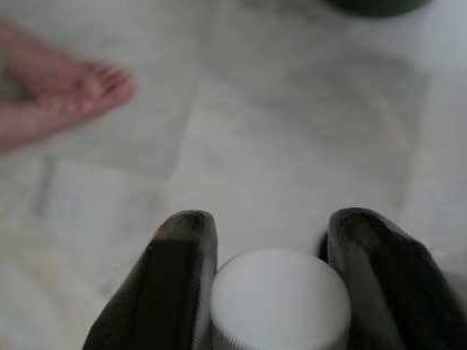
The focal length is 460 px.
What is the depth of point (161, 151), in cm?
67.4
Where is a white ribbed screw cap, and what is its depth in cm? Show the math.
Pixel: (279, 318)
Endpoints: (213, 327), (348, 327)
Apparent size = 348 - 213 = 135 px
True size ~ 2.4 cm
Distance = focal length * true size / apparent size = 460 * 2.4 / 135 = 8.2 cm
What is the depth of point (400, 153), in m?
0.626
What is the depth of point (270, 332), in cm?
7.7
